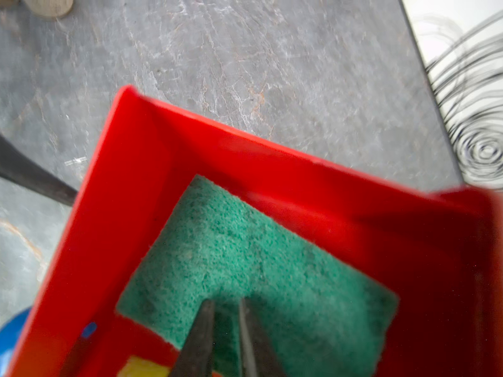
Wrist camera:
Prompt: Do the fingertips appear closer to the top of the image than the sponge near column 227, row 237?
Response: No.

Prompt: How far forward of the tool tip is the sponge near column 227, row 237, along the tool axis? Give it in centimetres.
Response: 3.0 cm.

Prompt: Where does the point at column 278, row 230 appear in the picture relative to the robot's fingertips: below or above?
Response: Above.

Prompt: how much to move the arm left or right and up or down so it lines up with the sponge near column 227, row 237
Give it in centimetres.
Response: Left 0.1 cm and up 1.3 cm.

